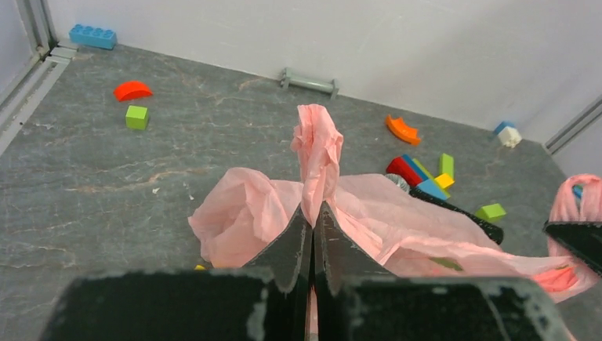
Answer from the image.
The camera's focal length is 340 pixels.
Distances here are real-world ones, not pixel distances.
The spot at (302, 260) and the spot at (480, 90) are 820 mm apart.
The actual distance between the spot at (72, 212) and the spot at (43, 213) is close to 28 mm.
The distance from the camera to the spot at (302, 260) is 87 mm.
The spot at (43, 213) sits 407 mm from the camera.
The camera sees the spot at (277, 41) at a depth of 657 mm.
